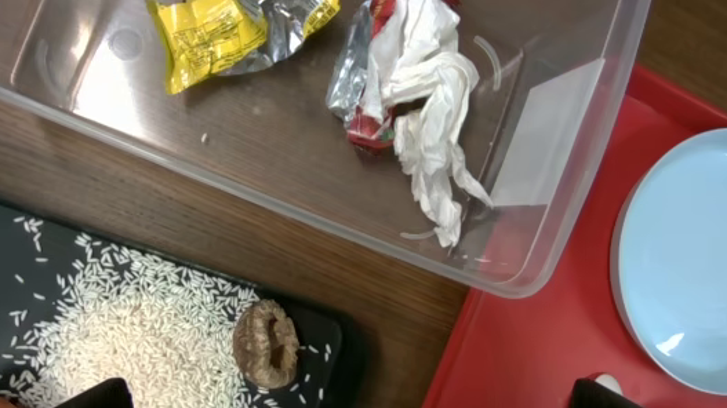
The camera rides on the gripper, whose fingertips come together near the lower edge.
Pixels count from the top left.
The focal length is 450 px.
Q1. What is the two-direction offset between the gripper axis and the yellow wrapper located at x=210, y=26? Report lengths in cm. Count left and down as positive.
A1. [8.0, -7.2]

Q2. depth of the yellow wrapper located at x=210, y=26
Report lengths in cm.
A2. 25.0

Q3. Suppose you drive the end effector forward by 8 centimetres. Would you still come up short of the red tray located at x=533, y=343? Return a boolean.
A3. True

Q4. How far to the side of the end effector does the red tray located at x=533, y=343 lie? Report lengths in cm. Count left as positive.
A4. -12.4

